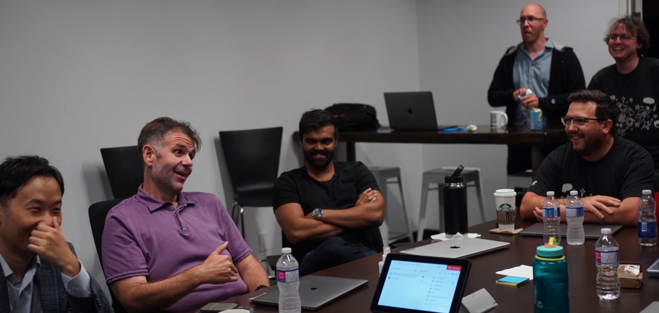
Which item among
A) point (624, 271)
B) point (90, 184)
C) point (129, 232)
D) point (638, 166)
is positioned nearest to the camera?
point (624, 271)

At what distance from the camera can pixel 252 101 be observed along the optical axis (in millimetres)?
4648

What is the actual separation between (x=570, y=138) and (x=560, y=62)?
1.71m

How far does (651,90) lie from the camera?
11.8 feet

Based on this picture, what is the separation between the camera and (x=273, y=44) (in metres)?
4.78

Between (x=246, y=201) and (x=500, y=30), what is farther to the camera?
(x=500, y=30)

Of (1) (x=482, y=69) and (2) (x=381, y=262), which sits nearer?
(2) (x=381, y=262)

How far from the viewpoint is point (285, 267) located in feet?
5.72

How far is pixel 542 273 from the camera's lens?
4.76 feet

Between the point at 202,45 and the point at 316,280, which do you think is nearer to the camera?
the point at 316,280

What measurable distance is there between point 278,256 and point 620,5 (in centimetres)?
353

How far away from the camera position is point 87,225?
373cm

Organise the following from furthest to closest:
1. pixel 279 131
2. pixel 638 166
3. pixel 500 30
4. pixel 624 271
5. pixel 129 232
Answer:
1. pixel 500 30
2. pixel 279 131
3. pixel 638 166
4. pixel 129 232
5. pixel 624 271

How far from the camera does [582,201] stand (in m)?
2.56

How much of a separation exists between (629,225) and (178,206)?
177 centimetres

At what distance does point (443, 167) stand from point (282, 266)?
436cm

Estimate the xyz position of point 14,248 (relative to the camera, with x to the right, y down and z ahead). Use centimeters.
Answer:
(-89, 26, 182)

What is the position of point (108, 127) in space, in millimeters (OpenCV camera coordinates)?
(-1306, -172, 3834)

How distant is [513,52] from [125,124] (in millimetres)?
2698

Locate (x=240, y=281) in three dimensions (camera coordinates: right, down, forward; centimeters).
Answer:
(-33, 47, 242)

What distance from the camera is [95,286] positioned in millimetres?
1848

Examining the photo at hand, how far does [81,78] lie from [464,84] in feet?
11.1

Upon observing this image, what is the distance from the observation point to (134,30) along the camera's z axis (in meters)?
3.95
